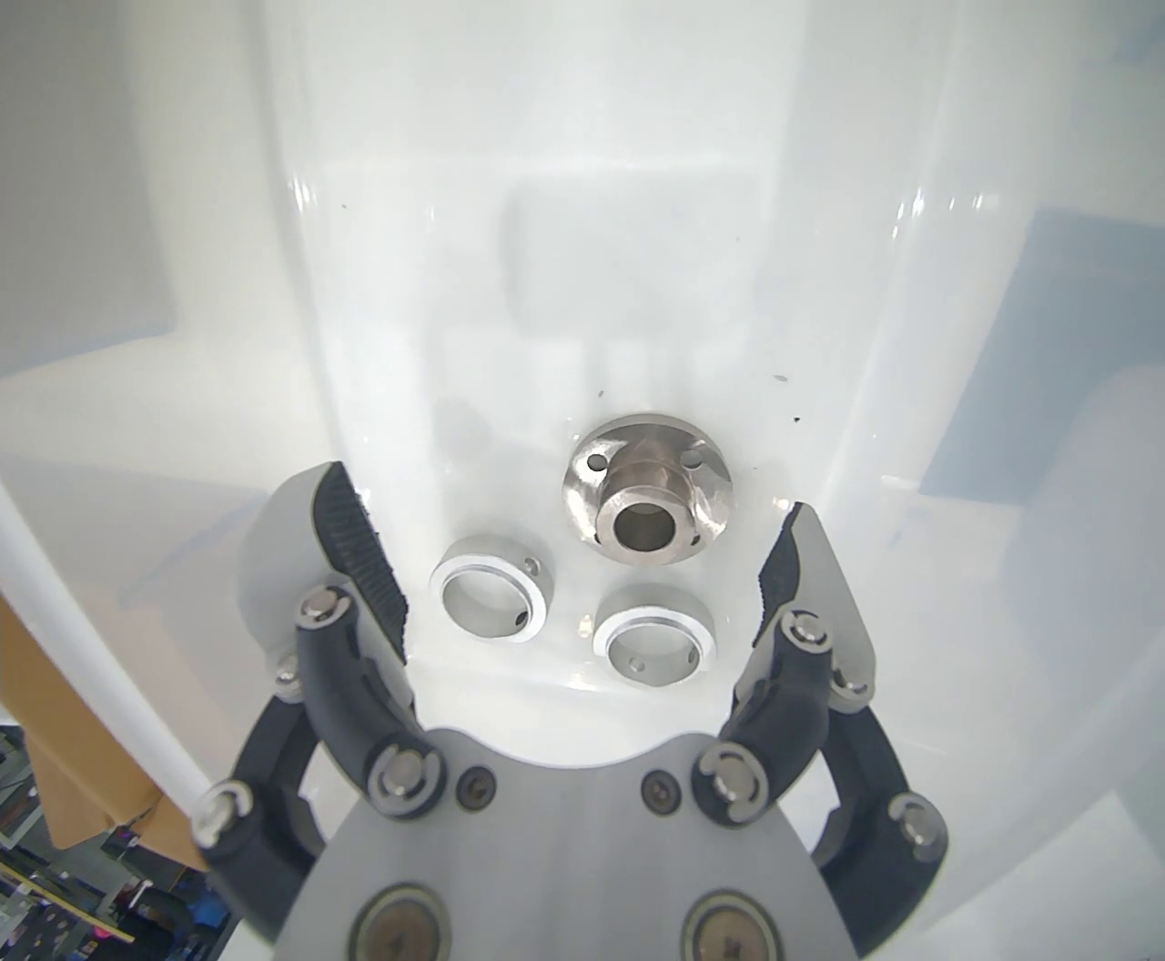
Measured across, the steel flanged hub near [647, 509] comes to 5.3 cm.
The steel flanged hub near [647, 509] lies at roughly 13.3 cm from the camera.
